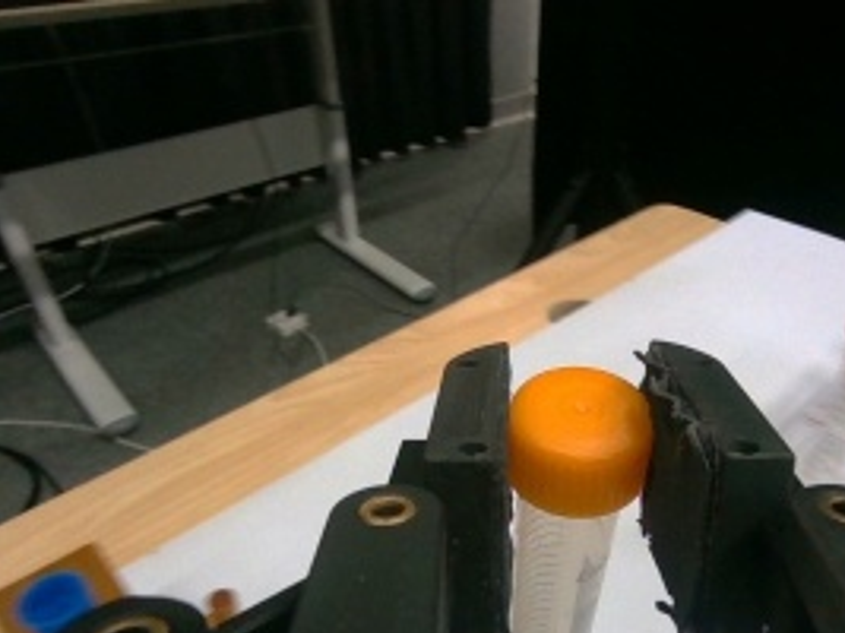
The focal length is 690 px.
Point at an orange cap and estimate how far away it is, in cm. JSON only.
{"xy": [577, 438], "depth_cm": 8.7}
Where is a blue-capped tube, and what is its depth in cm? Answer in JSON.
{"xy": [52, 606], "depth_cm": 18.1}
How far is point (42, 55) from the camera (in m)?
1.543
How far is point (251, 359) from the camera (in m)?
1.535
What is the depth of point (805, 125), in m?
1.127
